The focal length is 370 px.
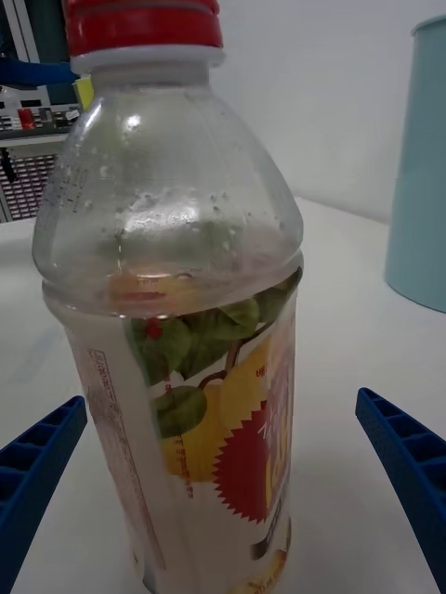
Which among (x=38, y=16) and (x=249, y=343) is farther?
(x=38, y=16)

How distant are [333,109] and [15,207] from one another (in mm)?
2543

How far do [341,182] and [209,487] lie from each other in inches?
24.82

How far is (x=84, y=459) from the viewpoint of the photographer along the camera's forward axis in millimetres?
211

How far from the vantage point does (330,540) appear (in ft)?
0.535

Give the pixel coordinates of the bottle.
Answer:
(177, 325)

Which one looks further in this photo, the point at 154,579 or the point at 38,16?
the point at 38,16

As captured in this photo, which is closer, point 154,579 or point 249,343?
point 249,343

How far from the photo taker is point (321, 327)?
1.045 feet

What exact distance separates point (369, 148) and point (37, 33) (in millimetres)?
3309

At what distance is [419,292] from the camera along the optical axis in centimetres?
33.9

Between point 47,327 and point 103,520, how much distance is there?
218 millimetres

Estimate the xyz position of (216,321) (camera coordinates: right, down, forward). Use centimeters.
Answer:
(0.0, 0.5, 7.7)

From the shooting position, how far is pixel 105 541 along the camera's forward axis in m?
0.169

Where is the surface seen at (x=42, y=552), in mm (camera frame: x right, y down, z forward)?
(-82, 117, 167)

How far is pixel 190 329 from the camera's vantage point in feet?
0.249

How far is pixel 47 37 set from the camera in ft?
9.128

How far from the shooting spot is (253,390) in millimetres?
87
